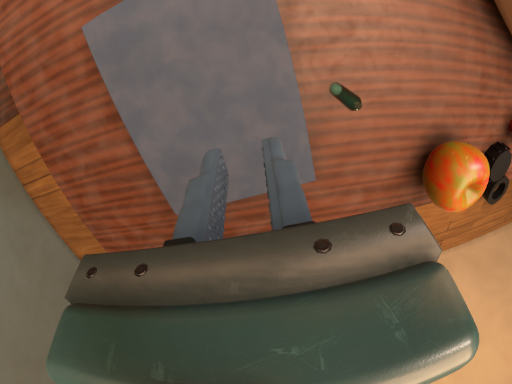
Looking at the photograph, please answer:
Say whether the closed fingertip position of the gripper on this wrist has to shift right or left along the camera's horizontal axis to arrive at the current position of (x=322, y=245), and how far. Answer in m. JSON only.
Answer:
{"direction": "right", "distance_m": 0.023}

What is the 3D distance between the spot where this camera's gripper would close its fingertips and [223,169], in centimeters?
1.8

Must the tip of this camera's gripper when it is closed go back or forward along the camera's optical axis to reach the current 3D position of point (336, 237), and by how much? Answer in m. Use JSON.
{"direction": "back", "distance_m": 0.090}

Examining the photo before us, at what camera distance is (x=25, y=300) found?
1097 mm

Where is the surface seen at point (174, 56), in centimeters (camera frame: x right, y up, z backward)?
(-10.7, 17.7, -28.3)

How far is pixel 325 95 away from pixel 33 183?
1944 millimetres

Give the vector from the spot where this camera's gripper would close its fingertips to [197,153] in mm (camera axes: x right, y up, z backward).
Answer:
(-83, 38, -222)

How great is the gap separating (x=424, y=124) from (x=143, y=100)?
0.478 metres

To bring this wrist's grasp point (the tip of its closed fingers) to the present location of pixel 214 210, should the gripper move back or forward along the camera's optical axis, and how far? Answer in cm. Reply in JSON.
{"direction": "back", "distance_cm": 4.4}

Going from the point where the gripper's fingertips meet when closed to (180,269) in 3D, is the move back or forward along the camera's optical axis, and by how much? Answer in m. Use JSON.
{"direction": "back", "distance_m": 0.089}

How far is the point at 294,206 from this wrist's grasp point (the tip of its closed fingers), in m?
0.068

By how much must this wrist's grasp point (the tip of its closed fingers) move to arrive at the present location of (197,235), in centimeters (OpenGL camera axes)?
(-1.5, -3.7, 6.0)

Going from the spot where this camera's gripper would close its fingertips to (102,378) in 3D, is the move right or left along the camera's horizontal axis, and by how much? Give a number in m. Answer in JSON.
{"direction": "left", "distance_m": 0.028}

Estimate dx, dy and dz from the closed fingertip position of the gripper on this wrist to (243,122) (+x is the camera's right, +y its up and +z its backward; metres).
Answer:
(-0.011, 0.078, -0.196)

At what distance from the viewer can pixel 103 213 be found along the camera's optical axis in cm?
47.4

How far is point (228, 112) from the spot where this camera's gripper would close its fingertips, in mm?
209

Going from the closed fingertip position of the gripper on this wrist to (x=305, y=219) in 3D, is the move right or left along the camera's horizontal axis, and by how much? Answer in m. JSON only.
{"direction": "right", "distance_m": 0.024}

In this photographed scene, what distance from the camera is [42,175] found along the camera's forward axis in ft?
4.151

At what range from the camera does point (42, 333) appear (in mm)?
1136

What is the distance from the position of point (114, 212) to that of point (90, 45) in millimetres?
338
